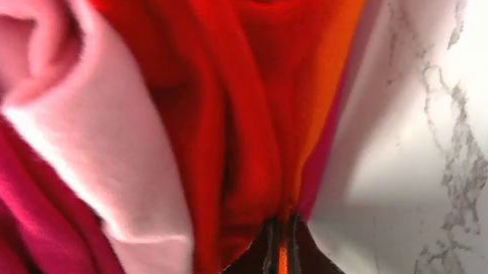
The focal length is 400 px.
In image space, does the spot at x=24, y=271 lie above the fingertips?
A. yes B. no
B
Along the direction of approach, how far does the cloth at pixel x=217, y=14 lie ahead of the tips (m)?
0.008 meters
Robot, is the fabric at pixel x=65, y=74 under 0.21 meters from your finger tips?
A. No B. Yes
B
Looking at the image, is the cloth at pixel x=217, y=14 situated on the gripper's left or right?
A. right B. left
B
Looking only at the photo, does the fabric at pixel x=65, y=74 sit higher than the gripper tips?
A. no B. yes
B
